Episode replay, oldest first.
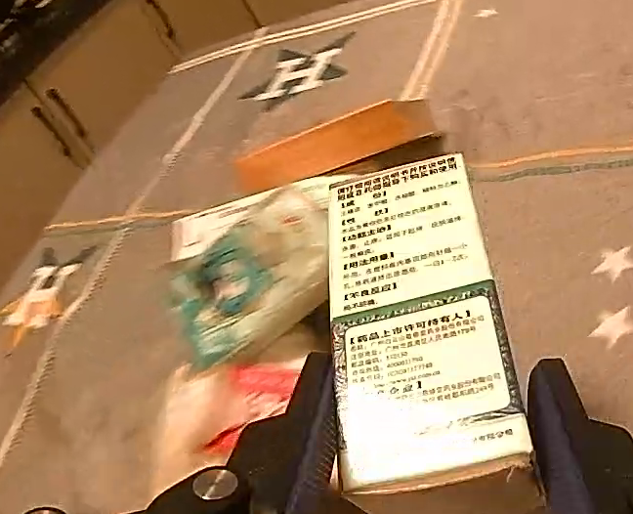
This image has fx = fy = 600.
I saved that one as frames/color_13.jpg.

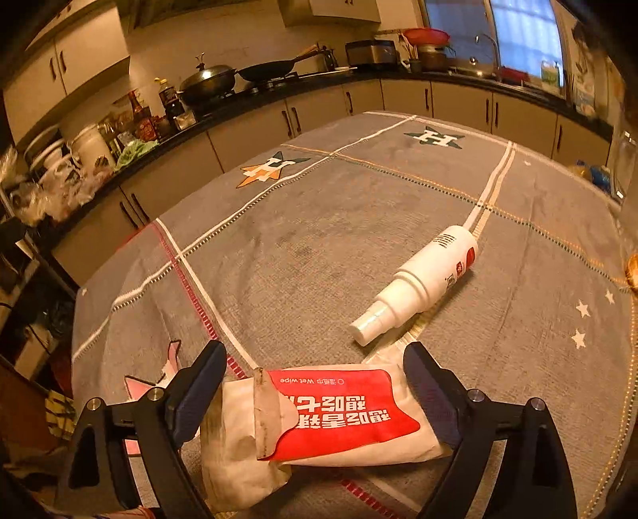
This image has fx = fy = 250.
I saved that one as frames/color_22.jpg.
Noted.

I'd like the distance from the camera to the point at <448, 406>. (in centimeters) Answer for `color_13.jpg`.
The point at <448, 406> sits about 10.2 cm away.
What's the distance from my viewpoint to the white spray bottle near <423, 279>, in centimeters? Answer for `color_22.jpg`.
Approximately 12.2 cm.
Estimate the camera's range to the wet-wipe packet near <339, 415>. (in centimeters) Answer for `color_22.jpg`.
The camera is 8.1 cm from the wet-wipe packet near <339, 415>.
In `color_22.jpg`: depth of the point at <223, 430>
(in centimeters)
The depth is 7.8 cm.
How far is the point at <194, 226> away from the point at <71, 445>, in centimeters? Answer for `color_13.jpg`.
Somewhere around 14.0 cm.
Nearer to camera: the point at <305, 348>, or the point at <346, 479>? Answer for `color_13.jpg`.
the point at <346, 479>
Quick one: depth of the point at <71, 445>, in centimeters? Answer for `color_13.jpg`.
About 30.1 cm from the camera.
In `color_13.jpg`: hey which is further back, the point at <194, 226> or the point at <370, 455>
My answer is the point at <194, 226>.
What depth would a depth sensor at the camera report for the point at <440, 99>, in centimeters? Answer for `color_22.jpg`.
About 97.1 cm.
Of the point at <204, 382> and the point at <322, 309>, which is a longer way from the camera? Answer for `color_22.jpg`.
Farther: the point at <322, 309>
